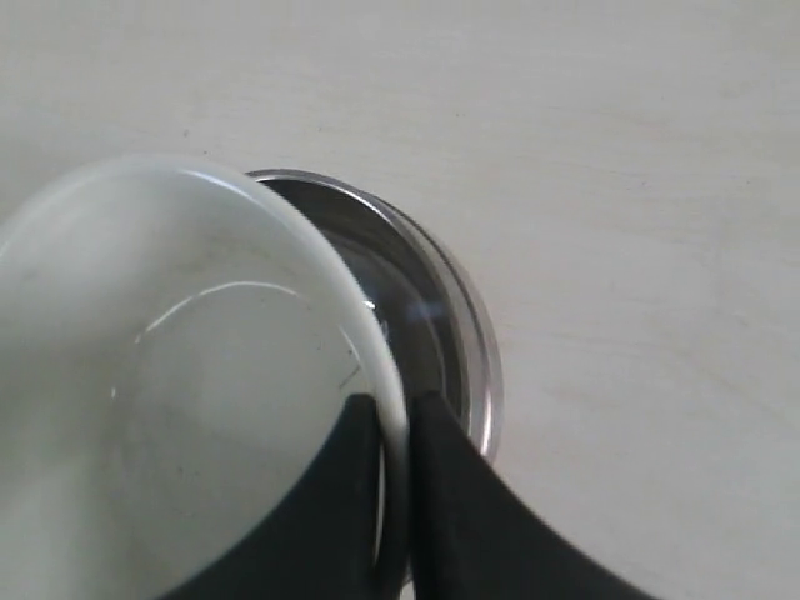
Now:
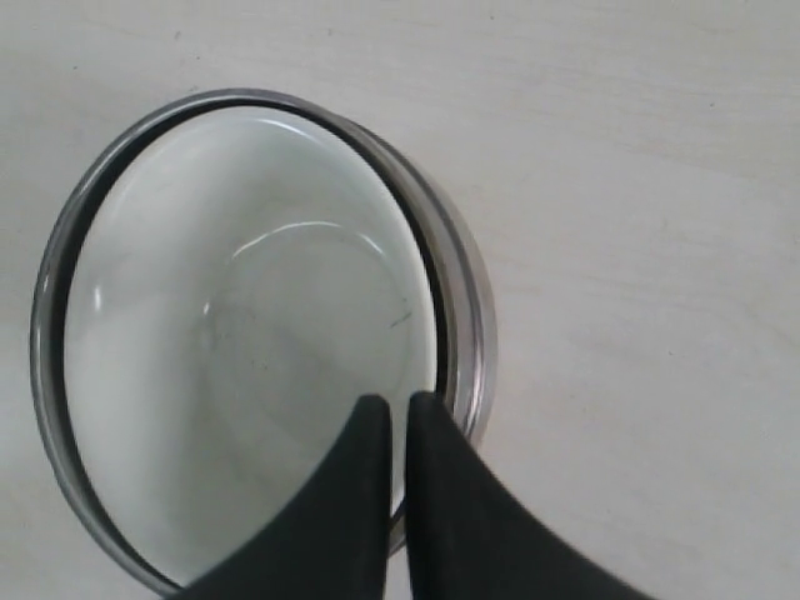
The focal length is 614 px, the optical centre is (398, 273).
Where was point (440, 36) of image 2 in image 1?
[417, 131]
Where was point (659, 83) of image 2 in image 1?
[604, 167]
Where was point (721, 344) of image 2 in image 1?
[673, 391]
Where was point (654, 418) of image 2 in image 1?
[620, 461]
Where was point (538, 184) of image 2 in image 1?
[506, 255]
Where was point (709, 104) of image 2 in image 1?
[647, 184]
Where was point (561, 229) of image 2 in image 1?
[529, 294]
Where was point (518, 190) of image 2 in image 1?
[489, 261]
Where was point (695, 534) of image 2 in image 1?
[663, 568]
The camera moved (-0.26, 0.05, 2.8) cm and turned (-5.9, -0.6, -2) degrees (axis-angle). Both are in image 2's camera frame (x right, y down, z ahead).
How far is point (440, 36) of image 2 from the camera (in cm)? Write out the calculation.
Match in image 1: (417, 131)
Lens distortion: small
Corrected for the turn = (417, 131) rotated by (5.9, 0.6, 2) degrees = (430, 63)
Shift in y = 63 - 36 = 27 px
Pixels from centre = 63 - 273 = -210 px
Depth = (focal length · move down - pixels from centre · move ahead) / shift = (614 · 0.05 - (-210) · 2.8) / 27 = (30.7 - (-588)) / 27 = 618.7 / 27 = 22.9 cm
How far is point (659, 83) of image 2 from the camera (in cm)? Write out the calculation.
Match in image 1: (604, 167)
Lens distortion: small
Corrected for the turn = (604, 167) rotated by (5.9, 0.6, 2) degrees = (621, 108)
Shift in x = 621 - 659 = -38 px
Pixels from centre = 621 - 398 = 223 px
Depth = (focal length · move right - pixels from centre · move ahead) / shift = (614 · (-0.26) - 223 · 2.8) / (-38) = (-159.64 - 624.4) / (-38) = -784.04 / (-38) = 20.6 cm
